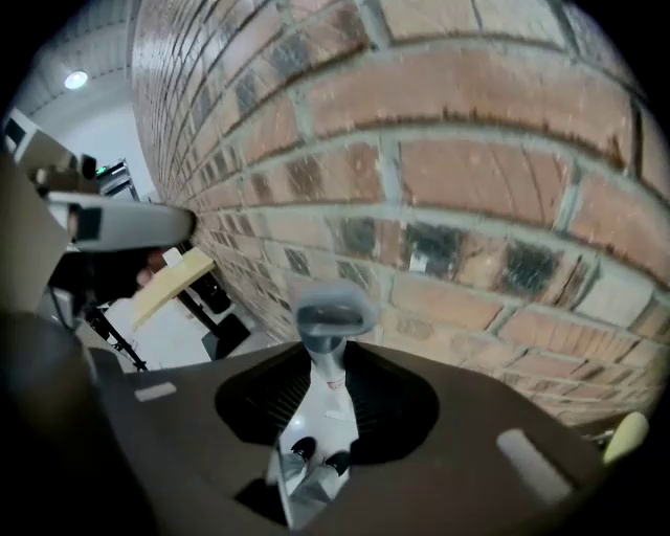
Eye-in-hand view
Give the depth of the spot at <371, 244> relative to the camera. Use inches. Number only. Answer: 6
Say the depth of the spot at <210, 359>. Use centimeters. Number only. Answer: 98
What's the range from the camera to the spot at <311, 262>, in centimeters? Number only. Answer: 22
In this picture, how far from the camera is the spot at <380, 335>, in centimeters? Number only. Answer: 23
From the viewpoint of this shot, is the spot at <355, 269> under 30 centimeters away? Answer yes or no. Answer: yes
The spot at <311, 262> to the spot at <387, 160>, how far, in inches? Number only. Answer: 6
